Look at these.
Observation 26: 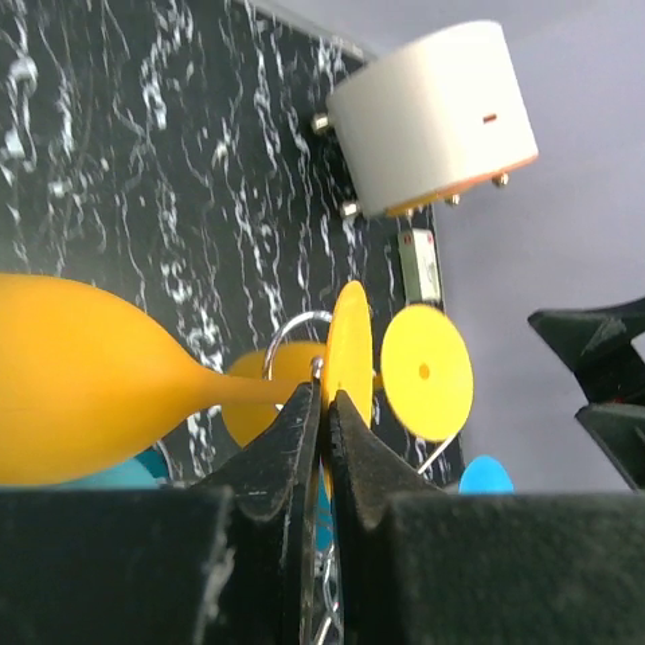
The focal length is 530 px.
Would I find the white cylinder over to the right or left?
Right
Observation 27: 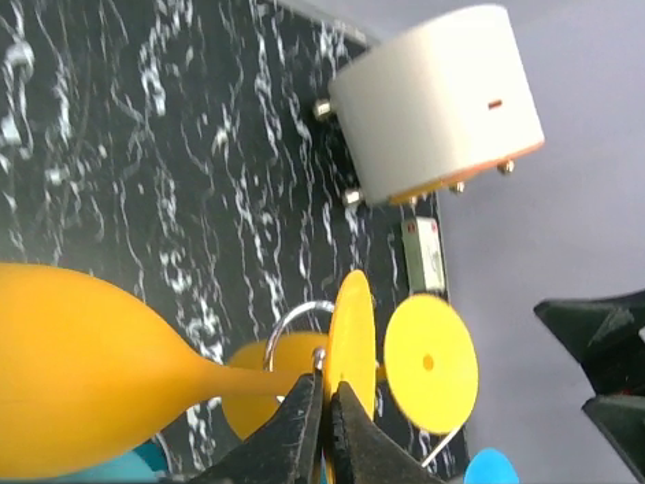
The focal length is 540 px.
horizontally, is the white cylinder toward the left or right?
Right
